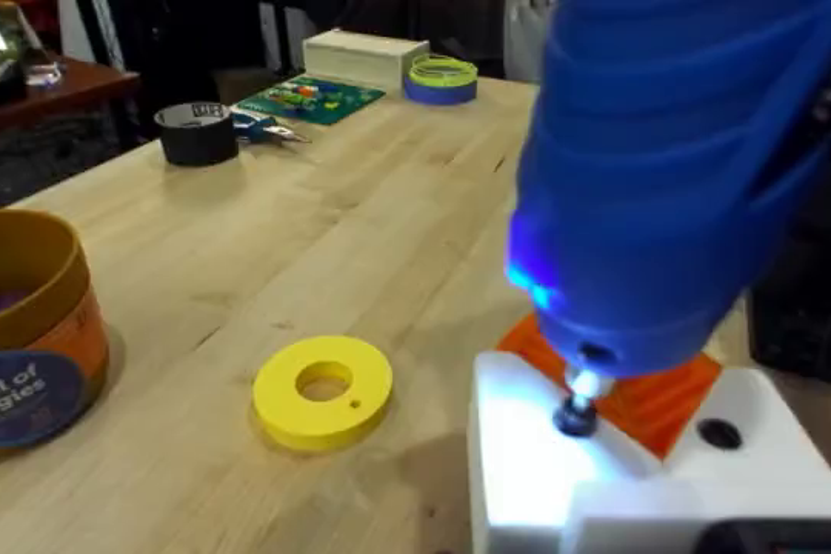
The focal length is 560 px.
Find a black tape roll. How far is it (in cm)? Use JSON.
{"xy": [200, 130], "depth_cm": 64.1}
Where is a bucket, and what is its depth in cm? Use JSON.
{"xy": [23, 330], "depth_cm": 29.5}
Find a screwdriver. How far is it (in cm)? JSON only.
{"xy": [685, 171], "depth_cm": 10.2}
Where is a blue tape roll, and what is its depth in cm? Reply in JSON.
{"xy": [442, 94], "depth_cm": 86.1}
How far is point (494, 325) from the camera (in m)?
0.441
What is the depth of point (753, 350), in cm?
42.0
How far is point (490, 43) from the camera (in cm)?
162.0
